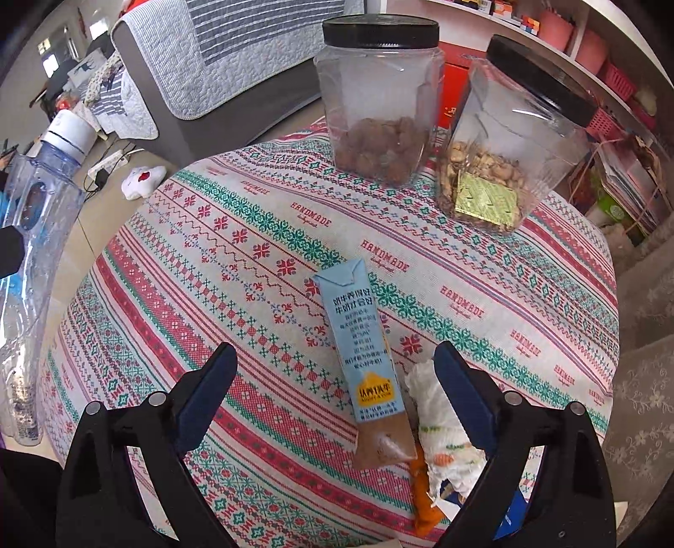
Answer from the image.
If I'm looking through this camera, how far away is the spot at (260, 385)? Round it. 7 in
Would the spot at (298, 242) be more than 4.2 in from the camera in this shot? yes
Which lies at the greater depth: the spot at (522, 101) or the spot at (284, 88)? the spot at (284, 88)
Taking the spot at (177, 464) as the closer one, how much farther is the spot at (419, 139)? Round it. 6 in
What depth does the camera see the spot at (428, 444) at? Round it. 4 in
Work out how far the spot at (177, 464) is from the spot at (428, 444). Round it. 5 in
